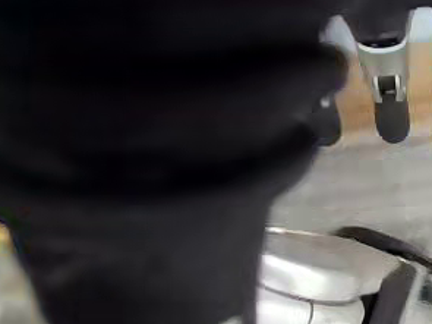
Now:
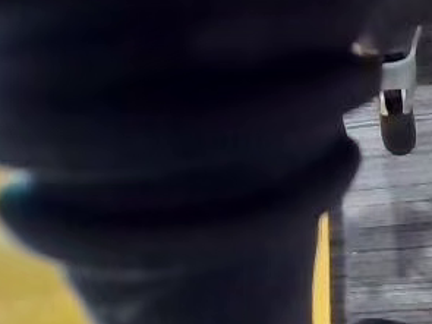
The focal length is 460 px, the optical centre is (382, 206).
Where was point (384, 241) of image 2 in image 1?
hidden
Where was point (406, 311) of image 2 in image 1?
hidden
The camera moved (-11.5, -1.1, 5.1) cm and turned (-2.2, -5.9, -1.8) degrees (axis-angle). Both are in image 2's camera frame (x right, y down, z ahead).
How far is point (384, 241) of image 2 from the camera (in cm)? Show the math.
Match in image 1: hidden, so can't triangulate
Estimated depth ≈ 60.6 cm
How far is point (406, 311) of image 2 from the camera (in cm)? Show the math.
Match in image 1: hidden, so can't triangulate
Estimated depth ≈ 58.7 cm
